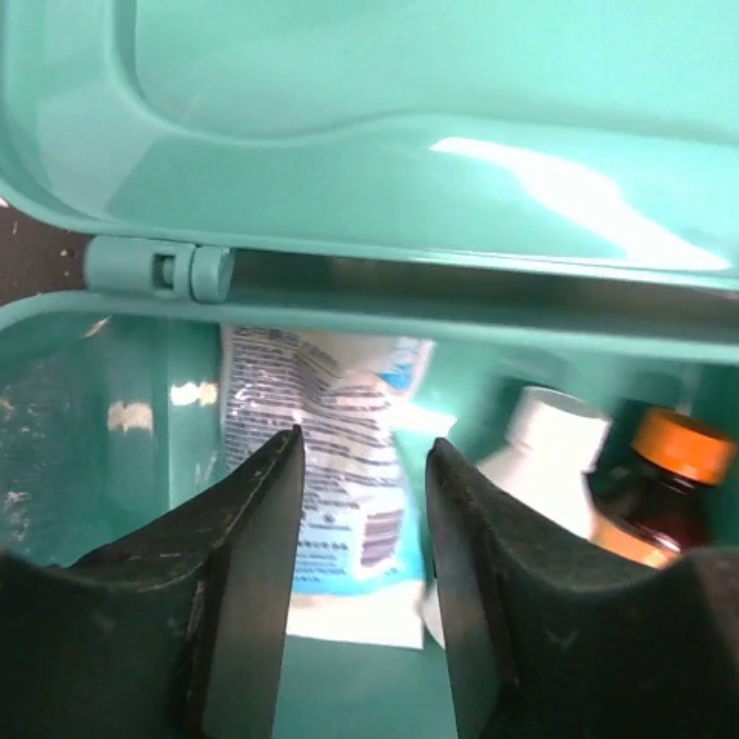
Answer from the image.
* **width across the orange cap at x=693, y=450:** 2.1 cm
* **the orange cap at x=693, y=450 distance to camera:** 20.6 cm
